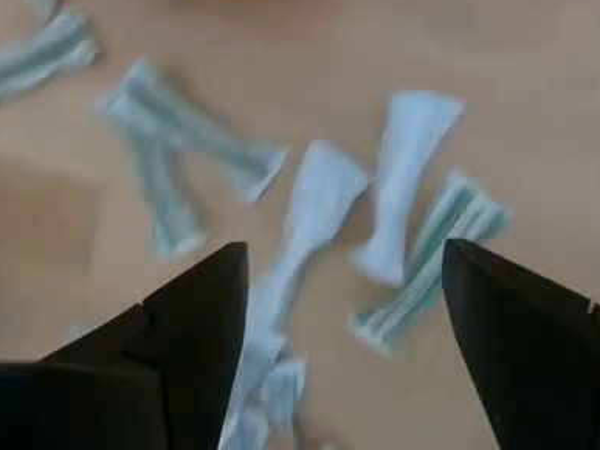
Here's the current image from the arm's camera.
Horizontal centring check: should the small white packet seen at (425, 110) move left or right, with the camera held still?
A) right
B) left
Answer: B
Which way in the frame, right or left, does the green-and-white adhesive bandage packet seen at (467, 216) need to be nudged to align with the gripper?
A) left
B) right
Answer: A
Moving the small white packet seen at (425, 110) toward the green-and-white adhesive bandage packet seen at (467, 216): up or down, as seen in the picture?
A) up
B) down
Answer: B
